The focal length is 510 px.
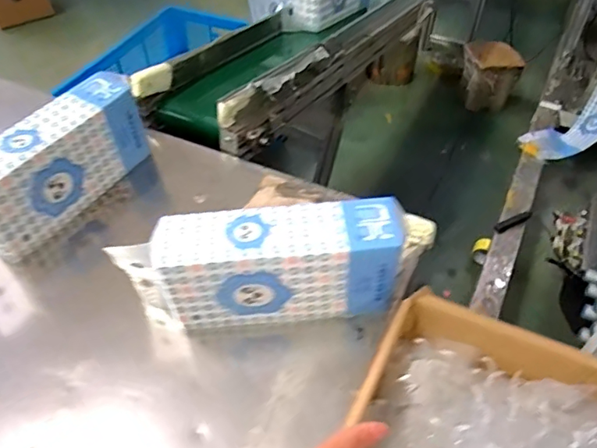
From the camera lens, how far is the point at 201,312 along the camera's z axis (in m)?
0.742

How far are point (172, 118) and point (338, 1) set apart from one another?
0.707m

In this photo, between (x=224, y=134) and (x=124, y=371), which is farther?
(x=224, y=134)

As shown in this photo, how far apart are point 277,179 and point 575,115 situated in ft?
7.223

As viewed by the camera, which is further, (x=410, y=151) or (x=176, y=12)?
(x=410, y=151)

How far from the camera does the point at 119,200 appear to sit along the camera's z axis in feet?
3.280

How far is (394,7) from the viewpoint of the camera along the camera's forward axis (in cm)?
166.3

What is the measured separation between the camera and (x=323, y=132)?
1.614 meters

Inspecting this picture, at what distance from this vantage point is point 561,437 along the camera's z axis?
24.03 inches

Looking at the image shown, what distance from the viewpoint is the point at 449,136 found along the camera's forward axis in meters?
2.663

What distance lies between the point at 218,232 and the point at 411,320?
0.298 m

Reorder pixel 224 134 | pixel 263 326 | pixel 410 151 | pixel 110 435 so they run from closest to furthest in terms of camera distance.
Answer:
pixel 110 435 < pixel 263 326 < pixel 224 134 < pixel 410 151

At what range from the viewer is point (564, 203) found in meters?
2.603

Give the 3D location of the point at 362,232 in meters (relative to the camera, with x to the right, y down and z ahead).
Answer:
(0.085, 0.011, 0.680)

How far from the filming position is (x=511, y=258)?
1828 millimetres

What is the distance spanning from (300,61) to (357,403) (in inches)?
33.58

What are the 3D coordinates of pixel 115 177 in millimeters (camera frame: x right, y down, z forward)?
(-361, -92, 1007)

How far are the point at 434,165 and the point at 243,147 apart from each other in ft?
5.879

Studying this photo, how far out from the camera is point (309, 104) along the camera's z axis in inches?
49.53

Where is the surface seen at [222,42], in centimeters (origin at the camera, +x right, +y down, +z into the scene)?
(-19.5, -46.8, 131.4)

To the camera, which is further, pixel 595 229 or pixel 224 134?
pixel 595 229

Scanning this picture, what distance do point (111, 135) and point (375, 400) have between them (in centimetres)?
65.8

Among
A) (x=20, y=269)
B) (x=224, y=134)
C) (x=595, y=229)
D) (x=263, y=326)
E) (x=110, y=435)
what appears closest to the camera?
(x=110, y=435)
